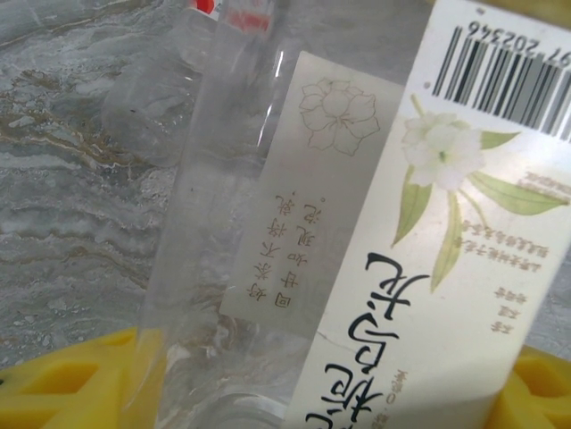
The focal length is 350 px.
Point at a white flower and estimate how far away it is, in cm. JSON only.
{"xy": [337, 113], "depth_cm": 10.1}
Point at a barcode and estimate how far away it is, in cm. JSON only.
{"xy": [510, 85], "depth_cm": 4.8}
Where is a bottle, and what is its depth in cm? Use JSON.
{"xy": [149, 102], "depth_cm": 21.9}
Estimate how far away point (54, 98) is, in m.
0.270
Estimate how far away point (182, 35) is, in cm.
25.0
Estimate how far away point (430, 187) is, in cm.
5.2
